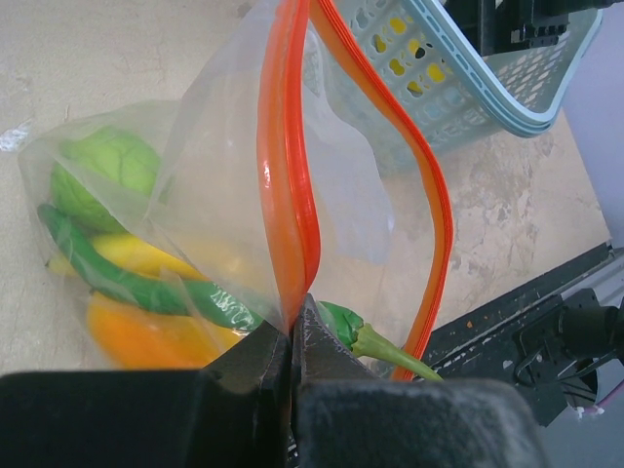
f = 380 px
Input: hey which is further back, the point at (509, 355) or the point at (355, 308)
[1] the point at (509, 355)
[2] the point at (355, 308)
Output: [1] the point at (509, 355)
Input: Camera-to-point at (532, 153) range?
[1] 104.0 centimetres
[2] 58.2 centimetres
Output: [2] 58.2 centimetres
Input: The point at (412, 116) is how far from the camera?
[1] 31.1 centimetres
[2] 54.2 centimetres
Output: [1] 31.1 centimetres
Input: Depth of the point at (126, 279) from the viewer?
[1] 40.0 centimetres
[2] 23.7 centimetres
Output: [2] 23.7 centimetres
